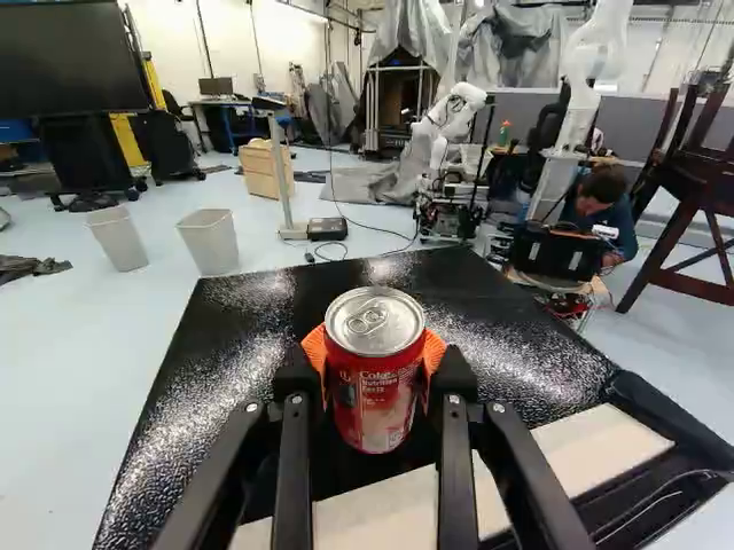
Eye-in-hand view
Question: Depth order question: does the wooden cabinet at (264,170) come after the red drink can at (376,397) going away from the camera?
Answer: Yep.

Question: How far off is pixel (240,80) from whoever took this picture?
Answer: 5.73 m.

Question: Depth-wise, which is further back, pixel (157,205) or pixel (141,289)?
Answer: Pixel (157,205).

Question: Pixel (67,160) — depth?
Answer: 2.73 m.

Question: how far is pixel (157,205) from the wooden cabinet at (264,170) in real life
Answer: 1.25 m.

